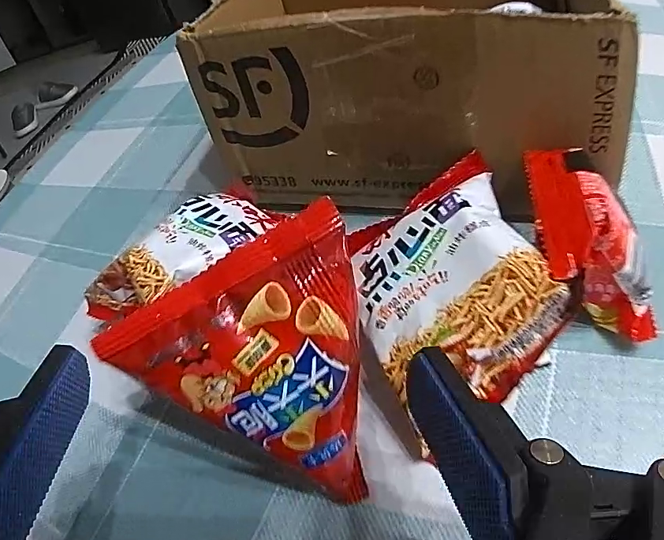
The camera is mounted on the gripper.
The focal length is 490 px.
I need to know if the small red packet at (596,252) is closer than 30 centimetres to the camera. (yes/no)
Yes
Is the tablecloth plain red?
No, the tablecloth has a blue-green and white checked pattern.
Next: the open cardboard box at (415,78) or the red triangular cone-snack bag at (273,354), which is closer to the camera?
red triangular cone-snack bag
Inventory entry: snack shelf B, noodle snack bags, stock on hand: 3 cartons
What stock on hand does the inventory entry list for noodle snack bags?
The entry lists 3 cartons on hand.
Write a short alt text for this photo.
Several snack packets lie on a checked tablecloth in front of a cardboard box, with gripper jaws at the bottom of the view.
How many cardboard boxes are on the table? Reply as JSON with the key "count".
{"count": 1}
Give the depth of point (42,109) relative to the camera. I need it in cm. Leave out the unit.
194.7
